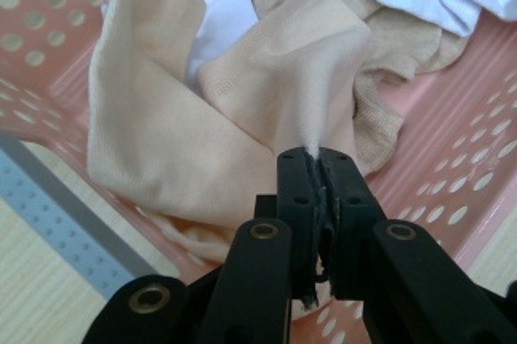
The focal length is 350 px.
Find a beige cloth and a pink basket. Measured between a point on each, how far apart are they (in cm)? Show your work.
Beige cloth: pixel (183, 148), depth ≈ 15.9 cm
Pink basket: pixel (490, 111), depth ≈ 16.3 cm
Offset across the image ≈ 14.5 cm
Depth offset = 16.3 - 15.9 = 0.4 cm
Total distance = √(offset across the image² + depth offset²) = √(14.5² + 0.4²) = 14.5 cm
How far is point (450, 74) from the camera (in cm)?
19.7
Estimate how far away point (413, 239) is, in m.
0.070
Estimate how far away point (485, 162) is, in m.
0.128
